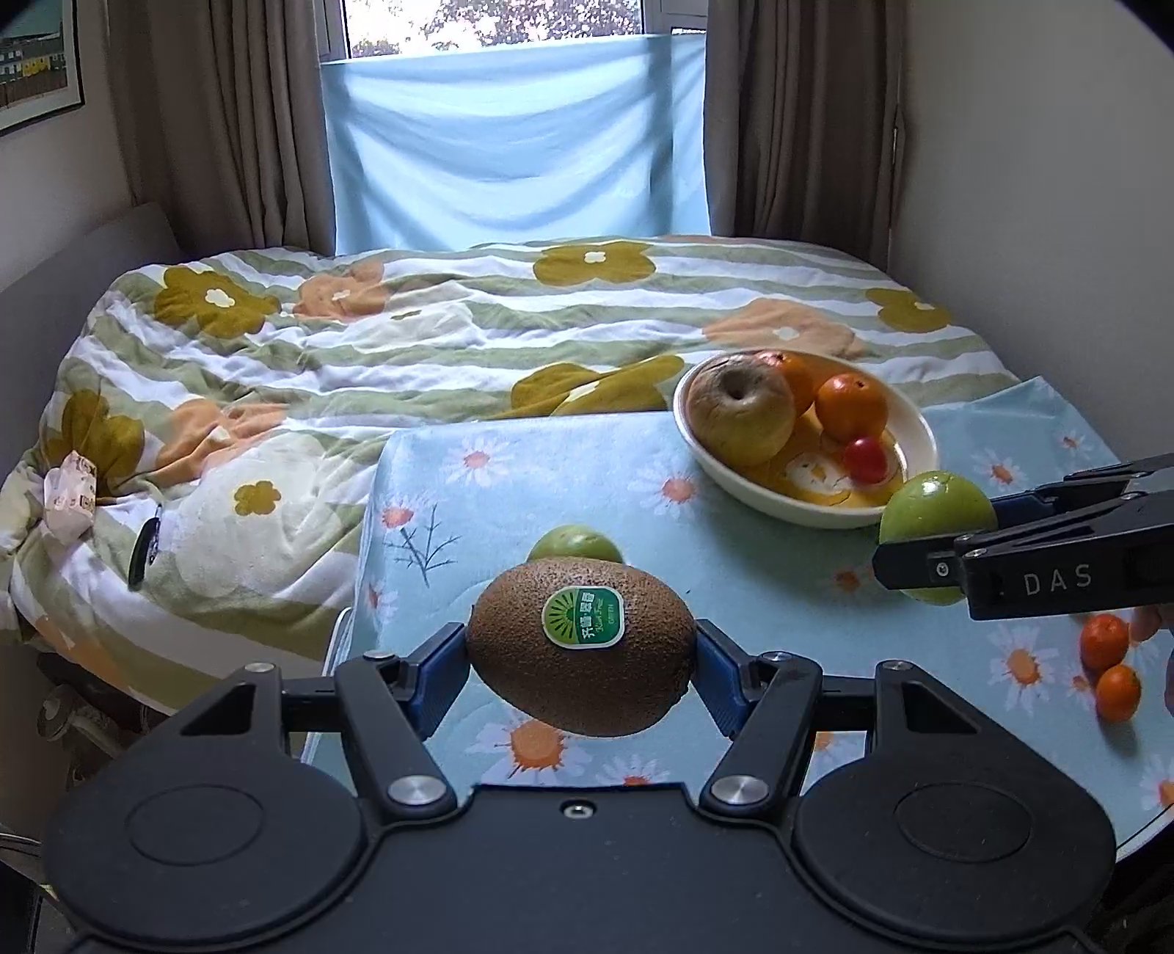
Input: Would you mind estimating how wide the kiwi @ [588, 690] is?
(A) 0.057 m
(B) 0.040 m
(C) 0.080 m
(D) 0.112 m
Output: A
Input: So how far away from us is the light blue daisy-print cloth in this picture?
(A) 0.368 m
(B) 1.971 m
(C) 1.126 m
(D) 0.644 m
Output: A
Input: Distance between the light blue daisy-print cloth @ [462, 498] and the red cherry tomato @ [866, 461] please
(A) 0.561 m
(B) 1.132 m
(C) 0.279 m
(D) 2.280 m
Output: C
